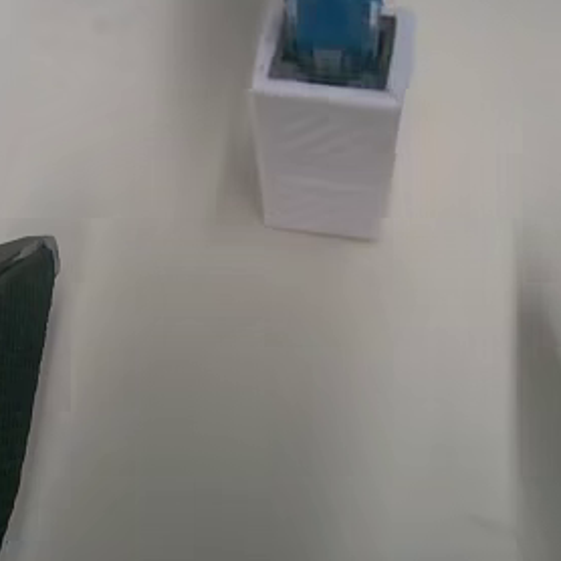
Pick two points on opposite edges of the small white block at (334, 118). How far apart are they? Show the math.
Real size ≈ 1.9 cm
Edge pixels: (250, 107), (398, 127)
Size in pixels = √((398 - 250)² + (127 - 107)²) = 149 px
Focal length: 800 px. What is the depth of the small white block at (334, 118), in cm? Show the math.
Distance = focal length · real size / size in pixels = 800 · 1.9 / 149 = 10.2 cm
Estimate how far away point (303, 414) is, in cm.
11.5
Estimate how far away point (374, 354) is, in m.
0.120
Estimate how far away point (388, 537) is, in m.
0.107
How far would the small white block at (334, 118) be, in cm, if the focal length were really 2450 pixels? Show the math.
Distance = focal length · real size / size in pixels = 2450 · 1.9 / 149 = 31.2 cm
